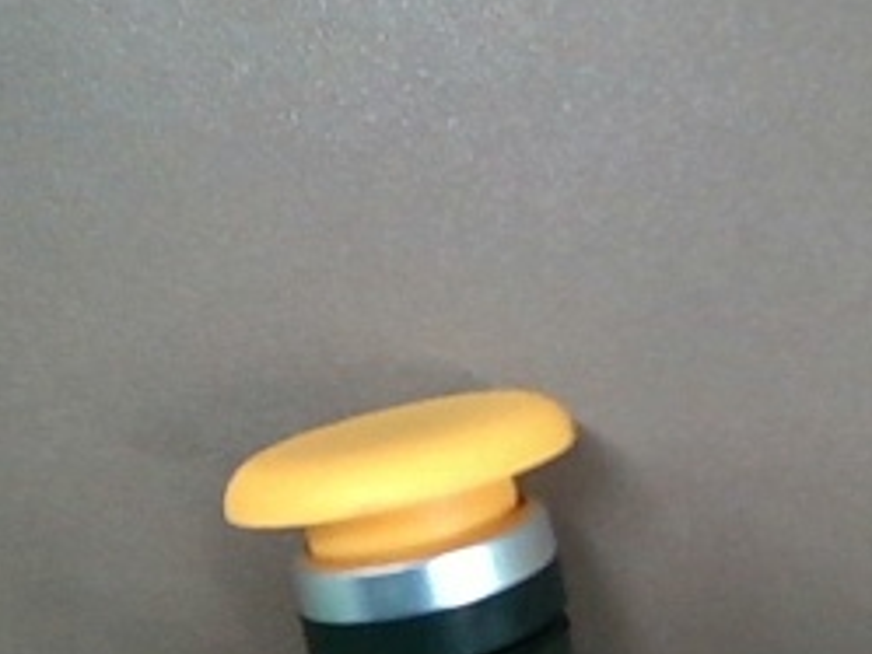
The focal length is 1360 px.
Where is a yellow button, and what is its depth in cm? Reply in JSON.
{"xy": [411, 480], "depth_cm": 13.7}
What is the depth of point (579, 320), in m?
0.168
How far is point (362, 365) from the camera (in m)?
0.171
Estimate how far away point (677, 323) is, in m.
0.167
